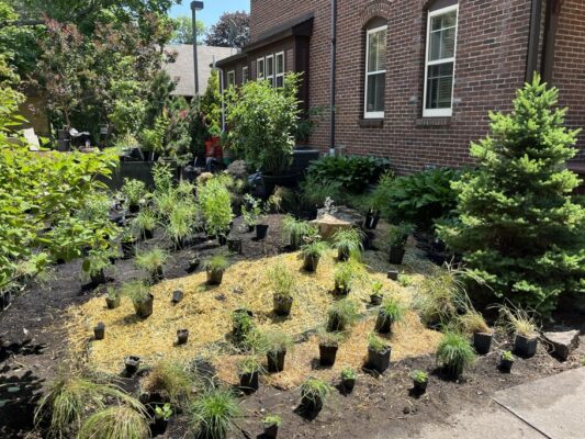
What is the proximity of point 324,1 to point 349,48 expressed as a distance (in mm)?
1809

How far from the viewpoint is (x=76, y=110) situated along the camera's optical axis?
682 inches

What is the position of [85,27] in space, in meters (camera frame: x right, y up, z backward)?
(-9.77, 9.02, -21.84)

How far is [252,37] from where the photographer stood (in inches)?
651

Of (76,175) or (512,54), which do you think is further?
(512,54)

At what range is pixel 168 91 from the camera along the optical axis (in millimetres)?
12278

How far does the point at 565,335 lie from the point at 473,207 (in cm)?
138

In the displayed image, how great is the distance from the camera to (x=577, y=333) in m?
3.76

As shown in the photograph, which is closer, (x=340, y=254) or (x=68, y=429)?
(x=68, y=429)

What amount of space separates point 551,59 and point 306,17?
7.28 metres

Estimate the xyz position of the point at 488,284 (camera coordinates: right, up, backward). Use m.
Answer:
(1.78, -0.59, -4.18)

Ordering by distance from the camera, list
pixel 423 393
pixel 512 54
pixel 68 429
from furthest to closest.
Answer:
pixel 512 54
pixel 423 393
pixel 68 429

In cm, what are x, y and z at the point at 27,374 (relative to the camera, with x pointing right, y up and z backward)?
(-183, -108, -322)

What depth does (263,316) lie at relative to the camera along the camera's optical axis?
4064 millimetres

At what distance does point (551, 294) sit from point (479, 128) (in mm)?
4065

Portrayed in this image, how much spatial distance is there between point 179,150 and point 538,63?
340 inches

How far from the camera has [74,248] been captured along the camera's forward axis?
2.94m

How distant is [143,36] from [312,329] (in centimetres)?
1522

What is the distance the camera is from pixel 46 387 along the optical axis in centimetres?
301

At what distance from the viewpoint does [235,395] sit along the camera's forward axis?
2.90m

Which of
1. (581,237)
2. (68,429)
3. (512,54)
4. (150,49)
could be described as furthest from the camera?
(150,49)

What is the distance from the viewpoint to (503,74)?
686 centimetres

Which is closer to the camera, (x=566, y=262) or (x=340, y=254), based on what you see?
(x=566, y=262)
